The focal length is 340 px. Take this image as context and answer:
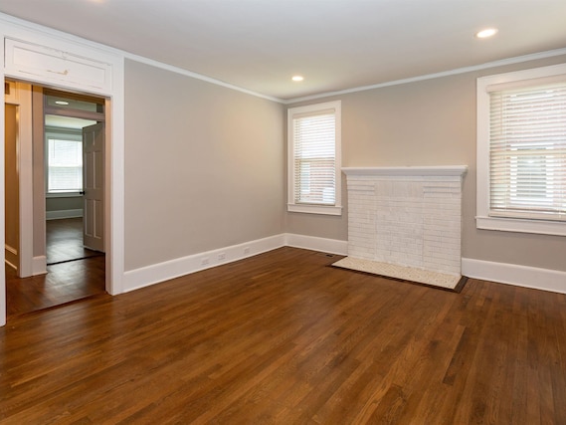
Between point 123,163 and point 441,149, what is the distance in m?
3.85

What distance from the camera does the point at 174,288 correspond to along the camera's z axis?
3852mm

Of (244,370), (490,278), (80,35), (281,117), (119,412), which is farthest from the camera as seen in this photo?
(281,117)

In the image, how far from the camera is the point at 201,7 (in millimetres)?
2666

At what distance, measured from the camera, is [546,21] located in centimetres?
280

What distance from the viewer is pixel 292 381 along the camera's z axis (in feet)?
6.79

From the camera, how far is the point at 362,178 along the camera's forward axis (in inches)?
195

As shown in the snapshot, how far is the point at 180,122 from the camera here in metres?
4.21

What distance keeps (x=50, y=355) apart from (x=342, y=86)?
4.54 metres

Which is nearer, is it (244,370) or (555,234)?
(244,370)

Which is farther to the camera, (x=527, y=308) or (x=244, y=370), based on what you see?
(x=527, y=308)

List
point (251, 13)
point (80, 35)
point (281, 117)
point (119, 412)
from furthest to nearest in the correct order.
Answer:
point (281, 117), point (80, 35), point (251, 13), point (119, 412)

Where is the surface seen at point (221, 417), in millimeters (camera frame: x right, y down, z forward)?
(-321, 1072, 1765)

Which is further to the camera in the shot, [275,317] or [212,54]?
[212,54]

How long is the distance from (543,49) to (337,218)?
3.25 metres

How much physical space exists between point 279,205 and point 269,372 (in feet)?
12.9

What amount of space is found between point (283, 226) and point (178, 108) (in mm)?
2722

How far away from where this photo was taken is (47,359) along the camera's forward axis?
234 centimetres

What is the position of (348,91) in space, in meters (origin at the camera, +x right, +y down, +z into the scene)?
(1.01, -1.85, 5.08)

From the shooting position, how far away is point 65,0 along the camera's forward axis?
2589 millimetres

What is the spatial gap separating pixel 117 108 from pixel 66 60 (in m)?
0.59

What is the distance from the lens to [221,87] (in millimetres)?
4713

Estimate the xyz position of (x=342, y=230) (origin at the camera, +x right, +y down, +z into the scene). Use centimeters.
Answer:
(96, 29, 535)
